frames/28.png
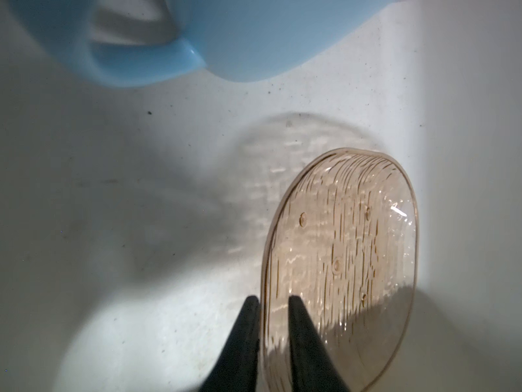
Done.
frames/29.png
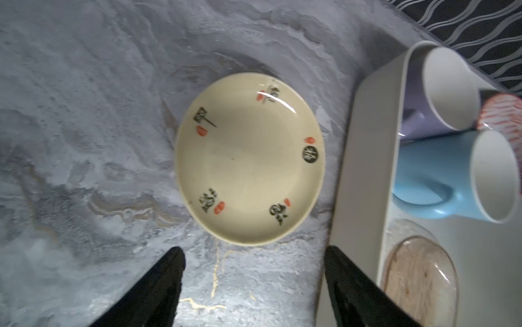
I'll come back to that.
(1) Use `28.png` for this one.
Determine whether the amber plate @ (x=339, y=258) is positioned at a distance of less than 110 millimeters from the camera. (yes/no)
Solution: no
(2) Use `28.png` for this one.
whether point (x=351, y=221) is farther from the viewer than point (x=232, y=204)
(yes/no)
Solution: yes
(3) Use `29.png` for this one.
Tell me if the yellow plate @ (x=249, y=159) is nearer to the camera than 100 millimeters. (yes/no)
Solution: no
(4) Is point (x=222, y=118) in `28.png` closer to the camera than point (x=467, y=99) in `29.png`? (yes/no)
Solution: yes
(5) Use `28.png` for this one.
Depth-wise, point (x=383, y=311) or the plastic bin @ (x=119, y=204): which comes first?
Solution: the plastic bin @ (x=119, y=204)
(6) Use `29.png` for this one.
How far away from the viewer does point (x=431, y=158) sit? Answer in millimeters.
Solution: 202 millimeters
